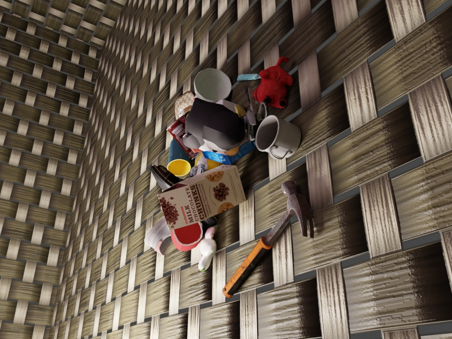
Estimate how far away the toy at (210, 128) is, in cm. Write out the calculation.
Edge pixels: (184, 125), (244, 125)
True size: about 14.7 cm
Apparent size = 244 - 184 = 60 px
Focal length: about 430 px
Distance from the camera = focal length * true size / apparent size = 430 * 14.7 / 60 = 105.3 cm
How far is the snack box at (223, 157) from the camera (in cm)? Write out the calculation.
Edge pixels: (205, 157), (255, 146)
True size: about 13.9 cm
Apparent size = sqrt((255 - 205)^2 + (157 - 146)^2) = 51 px
Distance from the camera = focal length * true size / apparent size = 430 * 13.9 / 51 = 117.2 cm
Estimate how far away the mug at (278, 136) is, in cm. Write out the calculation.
Edge pixels: (257, 129), (298, 147)
True size: about 10.1 cm
Apparent size = sqrt((298 - 257)^2 + (147 - 129)^2) = 45 px
Distance from the camera = focal length * true size / apparent size = 430 * 10.1 / 45 = 96.5 cm
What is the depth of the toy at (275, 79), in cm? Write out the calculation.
Edge pixels: (284, 56), (271, 106)
True size: about 12.8 cm
Apparent size = sqrt((284 - 271)^2 + (106 - 56)^2) = 52 px
Distance from the camera = focal length * true size / apparent size = 430 * 12.8 / 52 = 105.8 cm
